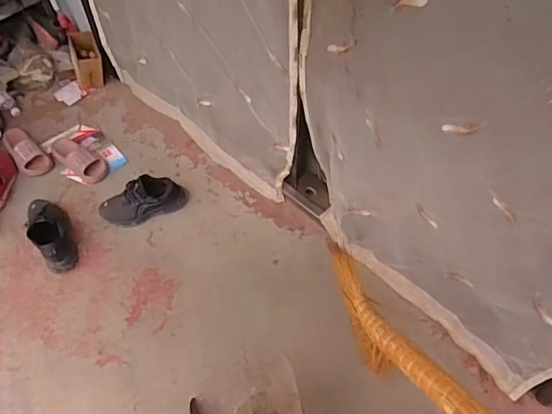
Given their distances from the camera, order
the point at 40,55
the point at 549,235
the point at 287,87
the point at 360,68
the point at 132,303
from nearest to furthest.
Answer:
the point at 549,235, the point at 360,68, the point at 287,87, the point at 132,303, the point at 40,55

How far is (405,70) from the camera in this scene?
37.88 inches

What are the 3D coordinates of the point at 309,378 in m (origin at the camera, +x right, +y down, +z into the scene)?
(0.087, 0.446, 1.284)

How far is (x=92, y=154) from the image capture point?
1722 mm

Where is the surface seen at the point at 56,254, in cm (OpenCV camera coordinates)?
(-65.6, 14.1, 147.6)

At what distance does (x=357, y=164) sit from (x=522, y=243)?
1.436 feet

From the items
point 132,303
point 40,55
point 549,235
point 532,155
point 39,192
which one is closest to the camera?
point 532,155

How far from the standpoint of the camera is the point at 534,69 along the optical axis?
774 millimetres

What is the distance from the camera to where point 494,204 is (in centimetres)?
101.3

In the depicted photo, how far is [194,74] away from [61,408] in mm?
1044

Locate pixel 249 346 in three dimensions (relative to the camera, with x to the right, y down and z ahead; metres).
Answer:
(-0.073, 0.389, 1.374)

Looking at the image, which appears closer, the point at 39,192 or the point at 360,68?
the point at 360,68

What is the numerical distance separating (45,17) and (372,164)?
61.80 inches

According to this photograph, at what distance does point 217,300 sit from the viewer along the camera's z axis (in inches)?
57.69

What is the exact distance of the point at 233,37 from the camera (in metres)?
1.33

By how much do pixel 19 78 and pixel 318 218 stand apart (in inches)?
51.42

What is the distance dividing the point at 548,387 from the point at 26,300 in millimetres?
1446

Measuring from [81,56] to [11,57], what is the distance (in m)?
0.28

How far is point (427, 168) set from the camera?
1.09 m

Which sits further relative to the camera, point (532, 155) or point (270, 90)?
point (270, 90)

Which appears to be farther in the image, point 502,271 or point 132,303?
point 132,303

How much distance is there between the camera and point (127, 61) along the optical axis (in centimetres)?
183.3

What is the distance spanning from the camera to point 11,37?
2.02 meters
